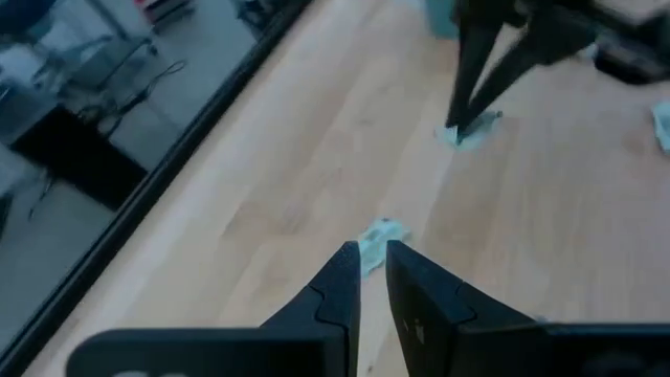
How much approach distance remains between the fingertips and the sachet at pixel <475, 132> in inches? 4.5 in from the fingertips.
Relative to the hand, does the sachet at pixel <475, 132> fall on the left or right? Right for the sachet at pixel <475, 132>.
